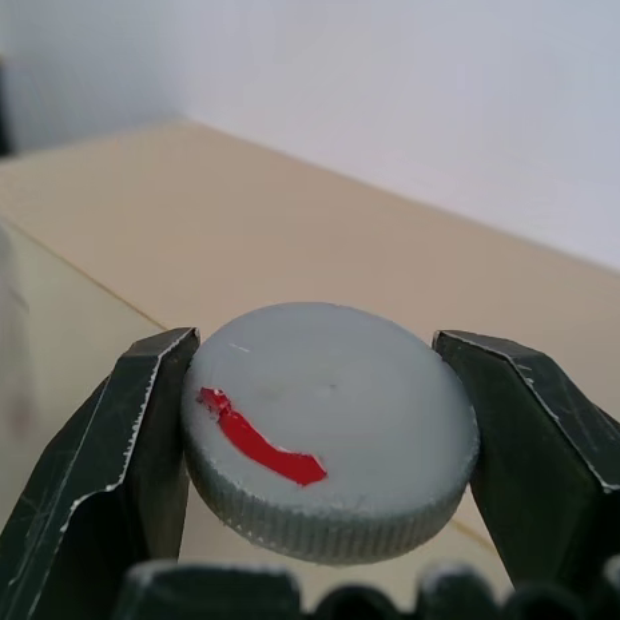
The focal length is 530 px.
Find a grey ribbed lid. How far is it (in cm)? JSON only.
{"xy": [332, 380], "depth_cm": 8.6}
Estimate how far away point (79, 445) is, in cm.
6.2
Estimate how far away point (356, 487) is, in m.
0.069
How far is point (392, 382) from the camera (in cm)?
8.7
